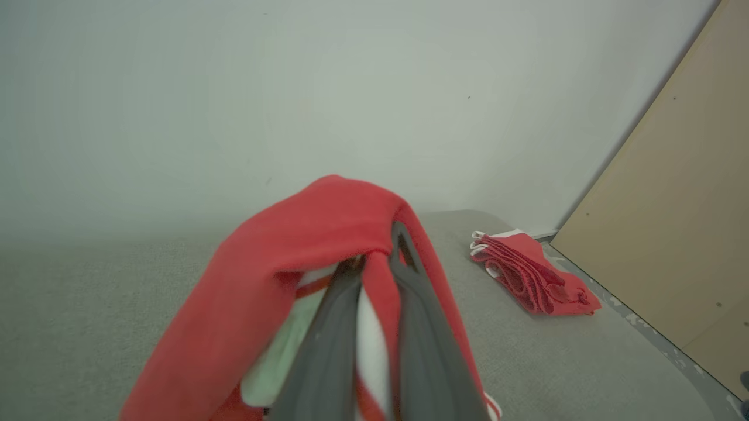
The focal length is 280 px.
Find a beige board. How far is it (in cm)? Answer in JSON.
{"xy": [690, 204], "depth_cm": 88.1}
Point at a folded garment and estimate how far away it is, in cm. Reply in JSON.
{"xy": [527, 274], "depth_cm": 38.2}
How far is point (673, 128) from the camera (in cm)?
88.0
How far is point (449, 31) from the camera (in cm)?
48.5
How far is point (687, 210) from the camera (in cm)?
88.9
